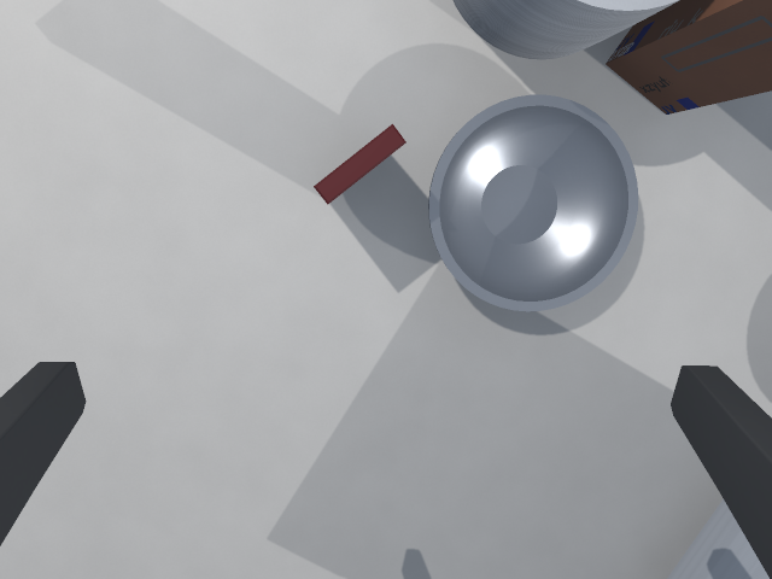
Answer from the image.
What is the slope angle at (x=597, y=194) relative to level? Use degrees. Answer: 37°
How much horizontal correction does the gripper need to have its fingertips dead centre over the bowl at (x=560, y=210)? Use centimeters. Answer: 8.4 cm
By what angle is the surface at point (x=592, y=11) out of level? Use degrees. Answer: 89°
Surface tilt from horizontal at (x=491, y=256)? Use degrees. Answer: 27°
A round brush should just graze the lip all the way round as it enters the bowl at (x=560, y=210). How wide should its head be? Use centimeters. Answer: 8.3 cm
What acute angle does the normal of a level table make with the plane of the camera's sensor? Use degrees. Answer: 79°
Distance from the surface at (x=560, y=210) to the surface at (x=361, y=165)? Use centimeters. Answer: 11.6 cm
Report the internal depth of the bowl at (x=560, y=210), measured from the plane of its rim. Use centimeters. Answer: 2.2 cm
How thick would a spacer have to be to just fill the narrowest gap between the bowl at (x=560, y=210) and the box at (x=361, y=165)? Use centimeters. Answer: 1.9 cm
